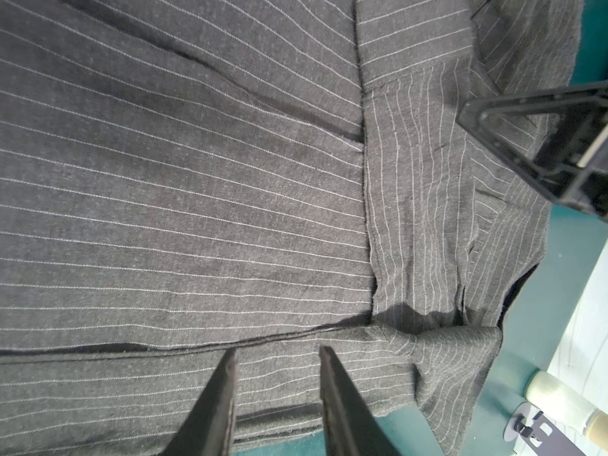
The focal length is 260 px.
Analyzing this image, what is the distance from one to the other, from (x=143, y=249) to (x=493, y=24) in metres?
0.320

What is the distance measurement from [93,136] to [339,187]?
0.153 metres

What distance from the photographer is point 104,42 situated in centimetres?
10.8

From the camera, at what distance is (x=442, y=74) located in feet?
0.712

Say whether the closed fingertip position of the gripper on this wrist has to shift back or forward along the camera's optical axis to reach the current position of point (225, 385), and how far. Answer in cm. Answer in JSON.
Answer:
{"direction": "back", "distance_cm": 1.8}

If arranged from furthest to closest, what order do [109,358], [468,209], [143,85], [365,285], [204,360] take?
1. [468,209]
2. [365,285]
3. [204,360]
4. [109,358]
5. [143,85]

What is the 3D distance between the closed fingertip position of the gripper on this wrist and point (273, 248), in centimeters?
9.3

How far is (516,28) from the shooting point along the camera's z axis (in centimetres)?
24.7

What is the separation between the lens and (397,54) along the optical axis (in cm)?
19.1

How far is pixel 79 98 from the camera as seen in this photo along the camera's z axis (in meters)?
0.109

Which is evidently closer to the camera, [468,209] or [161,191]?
[161,191]

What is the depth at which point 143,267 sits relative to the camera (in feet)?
0.463

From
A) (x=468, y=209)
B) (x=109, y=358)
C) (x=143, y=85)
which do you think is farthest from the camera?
(x=468, y=209)

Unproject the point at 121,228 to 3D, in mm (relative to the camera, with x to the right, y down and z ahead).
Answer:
(-100, 0, 131)

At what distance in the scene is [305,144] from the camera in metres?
0.172

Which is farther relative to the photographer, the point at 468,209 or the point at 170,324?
the point at 468,209

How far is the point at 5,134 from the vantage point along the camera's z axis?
0.325 feet

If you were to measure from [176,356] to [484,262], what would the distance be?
1.130ft

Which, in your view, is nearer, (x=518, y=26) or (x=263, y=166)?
(x=263, y=166)

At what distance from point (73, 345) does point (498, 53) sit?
385mm

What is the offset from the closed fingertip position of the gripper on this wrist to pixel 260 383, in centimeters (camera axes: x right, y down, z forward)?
(-2.5, 6.5, 10.6)

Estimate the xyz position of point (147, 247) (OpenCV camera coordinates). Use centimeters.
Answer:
(-9.1, 1.1, 14.0)

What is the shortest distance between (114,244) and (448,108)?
26.9 centimetres

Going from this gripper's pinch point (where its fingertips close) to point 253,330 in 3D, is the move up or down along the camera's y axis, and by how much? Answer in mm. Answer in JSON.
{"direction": "down", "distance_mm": 23}

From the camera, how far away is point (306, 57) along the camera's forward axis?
0.517 feet

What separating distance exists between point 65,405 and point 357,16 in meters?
0.289

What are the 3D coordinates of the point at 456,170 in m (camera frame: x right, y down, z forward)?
(0.142, -0.051, 0.257)
